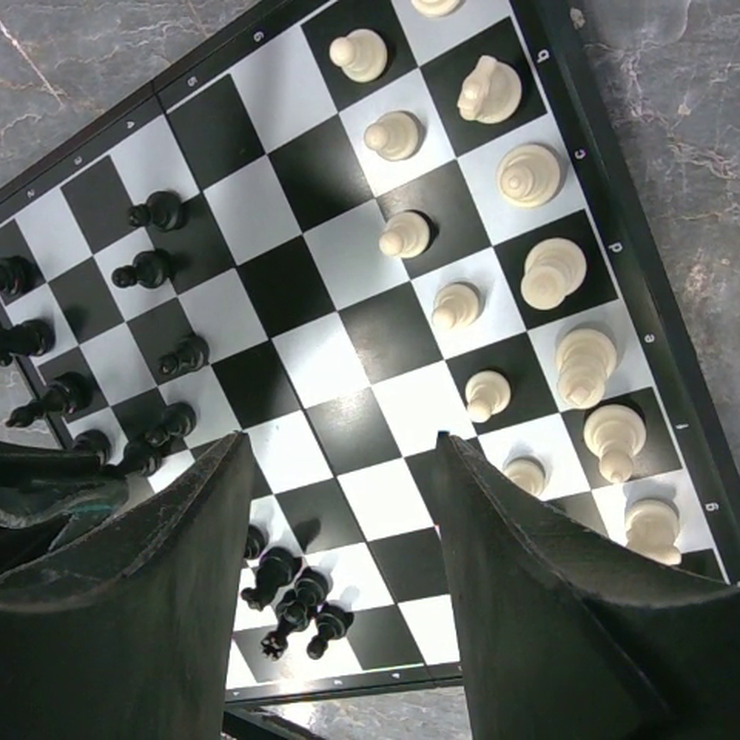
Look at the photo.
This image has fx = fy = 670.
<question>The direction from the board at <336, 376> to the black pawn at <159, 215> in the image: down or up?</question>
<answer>Up</answer>
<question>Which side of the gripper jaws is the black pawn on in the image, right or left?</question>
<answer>Left</answer>
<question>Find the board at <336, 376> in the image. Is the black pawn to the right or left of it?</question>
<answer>Left</answer>
